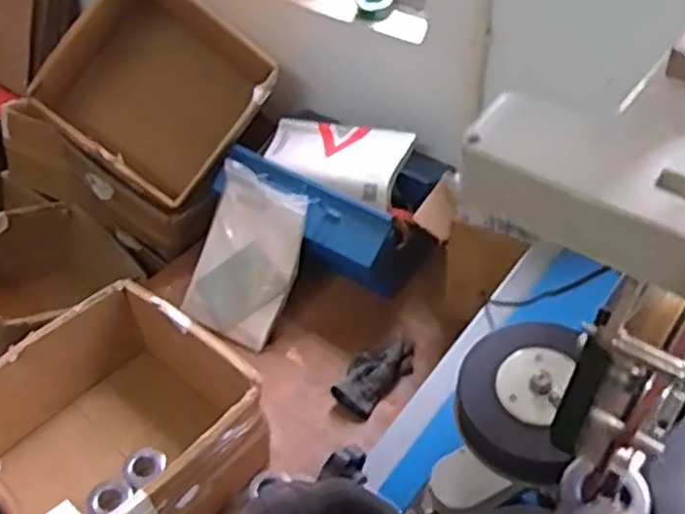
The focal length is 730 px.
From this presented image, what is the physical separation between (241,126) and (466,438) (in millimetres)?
779

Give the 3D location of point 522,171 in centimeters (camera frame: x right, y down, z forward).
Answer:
(7.5, -3.6, 30.8)

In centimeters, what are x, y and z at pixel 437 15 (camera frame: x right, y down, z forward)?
(14.8, -37.9, 114.8)

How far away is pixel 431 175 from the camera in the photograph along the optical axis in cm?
119.4

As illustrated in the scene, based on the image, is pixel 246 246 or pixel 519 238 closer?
pixel 519 238

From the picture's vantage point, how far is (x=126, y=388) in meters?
1.176

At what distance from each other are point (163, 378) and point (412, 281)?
0.458 m

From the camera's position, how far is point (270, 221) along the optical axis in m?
1.179

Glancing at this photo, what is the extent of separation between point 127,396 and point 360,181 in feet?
1.701

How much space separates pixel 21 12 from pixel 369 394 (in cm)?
128.7

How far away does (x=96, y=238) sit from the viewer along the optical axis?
4.973 feet

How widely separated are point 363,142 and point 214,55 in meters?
0.357

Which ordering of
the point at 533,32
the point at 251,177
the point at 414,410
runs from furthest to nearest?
1. the point at 251,177
2. the point at 533,32
3. the point at 414,410

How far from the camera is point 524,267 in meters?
0.972

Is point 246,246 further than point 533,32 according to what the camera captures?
Yes

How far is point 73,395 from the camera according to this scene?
3.604 ft

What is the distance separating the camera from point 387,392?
1.114 m

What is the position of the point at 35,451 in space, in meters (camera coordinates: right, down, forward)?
(-0.453, 0.287, 1.047)

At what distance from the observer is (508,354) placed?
24.99 inches

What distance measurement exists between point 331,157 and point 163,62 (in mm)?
389

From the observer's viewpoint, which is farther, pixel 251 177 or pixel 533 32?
pixel 251 177

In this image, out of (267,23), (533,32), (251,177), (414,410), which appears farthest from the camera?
(267,23)

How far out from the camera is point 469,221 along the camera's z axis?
43.48 inches
